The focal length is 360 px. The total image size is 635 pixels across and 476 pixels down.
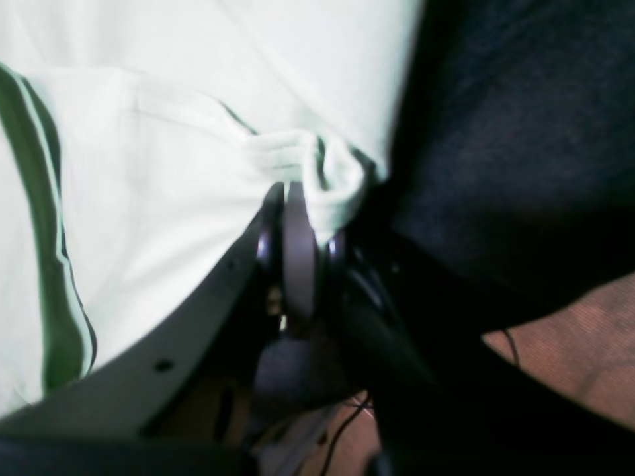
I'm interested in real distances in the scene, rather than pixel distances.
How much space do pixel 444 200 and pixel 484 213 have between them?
0.46 inches

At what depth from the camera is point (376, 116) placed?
10.2 cm

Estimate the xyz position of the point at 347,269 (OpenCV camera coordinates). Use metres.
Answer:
(0.007, 0.008, 0.089)

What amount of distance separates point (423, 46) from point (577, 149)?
0.048 metres

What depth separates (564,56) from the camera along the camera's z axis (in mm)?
90

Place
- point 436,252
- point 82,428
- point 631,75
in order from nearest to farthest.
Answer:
point 82,428 < point 631,75 < point 436,252

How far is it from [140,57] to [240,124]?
6.0cm

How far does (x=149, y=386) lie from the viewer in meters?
0.052

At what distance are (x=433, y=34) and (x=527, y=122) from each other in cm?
3.5

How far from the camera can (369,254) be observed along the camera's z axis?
0.086 metres

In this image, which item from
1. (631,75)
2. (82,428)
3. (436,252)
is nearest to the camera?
(82,428)

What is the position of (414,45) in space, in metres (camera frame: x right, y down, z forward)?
(0.026, -0.052, 0.098)

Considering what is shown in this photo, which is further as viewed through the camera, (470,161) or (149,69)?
(149,69)

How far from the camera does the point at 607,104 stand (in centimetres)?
8.9

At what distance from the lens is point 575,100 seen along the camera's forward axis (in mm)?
91

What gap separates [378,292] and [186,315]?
38 mm

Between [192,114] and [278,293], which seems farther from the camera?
[192,114]

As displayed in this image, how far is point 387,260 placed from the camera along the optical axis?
84 mm

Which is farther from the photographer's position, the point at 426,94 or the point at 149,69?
the point at 149,69

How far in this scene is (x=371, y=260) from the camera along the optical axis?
0.275ft

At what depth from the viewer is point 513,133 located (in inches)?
3.89

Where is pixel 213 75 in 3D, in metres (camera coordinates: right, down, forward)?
(-0.039, -0.060, 0.134)
